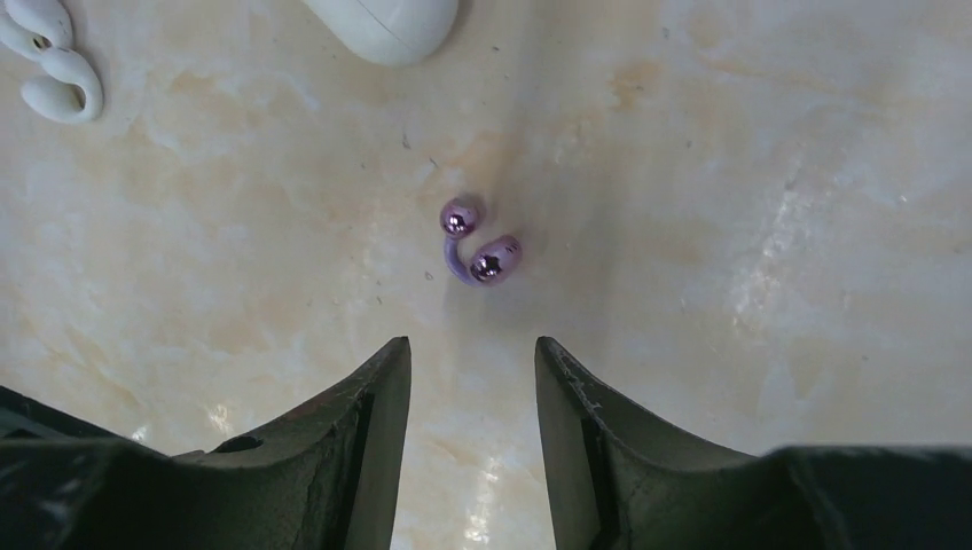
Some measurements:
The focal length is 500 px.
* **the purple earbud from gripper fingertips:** 2.8 centimeters
